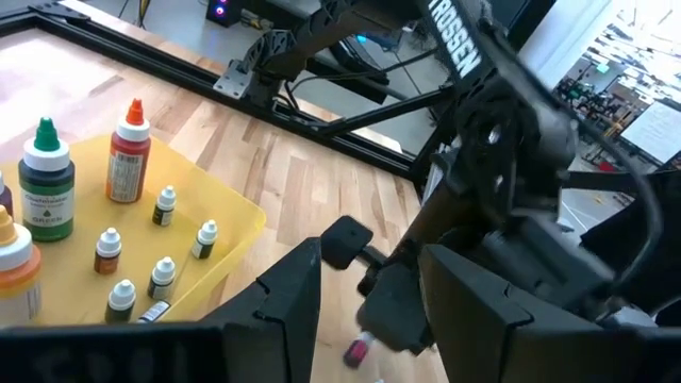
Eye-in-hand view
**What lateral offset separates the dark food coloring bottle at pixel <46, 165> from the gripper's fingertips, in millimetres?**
Roughly 239 millimetres left.

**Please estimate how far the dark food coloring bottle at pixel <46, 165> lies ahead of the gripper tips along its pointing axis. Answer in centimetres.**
15.6 centimetres from the fingertips.

